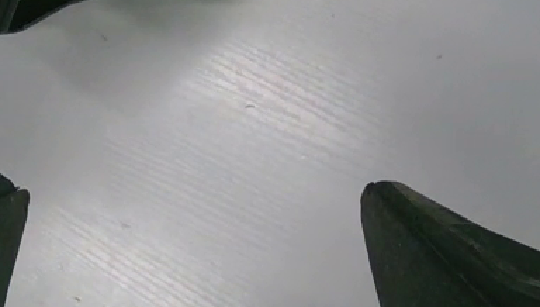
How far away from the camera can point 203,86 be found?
384mm

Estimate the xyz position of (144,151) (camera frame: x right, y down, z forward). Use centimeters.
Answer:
(-8.2, -0.2, 38.6)

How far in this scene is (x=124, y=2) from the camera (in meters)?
0.390

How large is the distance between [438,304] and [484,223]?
0.910 feet

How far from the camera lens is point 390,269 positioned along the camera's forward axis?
0.133 meters

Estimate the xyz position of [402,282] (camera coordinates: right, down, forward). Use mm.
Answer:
(26, 25, 125)

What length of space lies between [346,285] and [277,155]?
8.6 cm

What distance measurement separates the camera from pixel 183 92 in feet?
1.261

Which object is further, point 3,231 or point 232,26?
point 232,26

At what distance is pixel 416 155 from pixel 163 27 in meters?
0.176

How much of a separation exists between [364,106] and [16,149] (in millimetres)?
230

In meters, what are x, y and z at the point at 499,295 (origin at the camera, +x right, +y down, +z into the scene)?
(0.030, 0.019, 0.086)

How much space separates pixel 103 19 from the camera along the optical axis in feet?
1.281

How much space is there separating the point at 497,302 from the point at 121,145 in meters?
0.326

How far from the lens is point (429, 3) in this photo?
14.71 inches

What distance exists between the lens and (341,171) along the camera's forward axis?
0.375 meters

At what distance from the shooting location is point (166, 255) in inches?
15.04

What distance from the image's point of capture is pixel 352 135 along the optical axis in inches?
14.77

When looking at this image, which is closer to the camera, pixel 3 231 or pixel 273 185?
pixel 3 231

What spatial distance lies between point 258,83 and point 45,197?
0.159 m
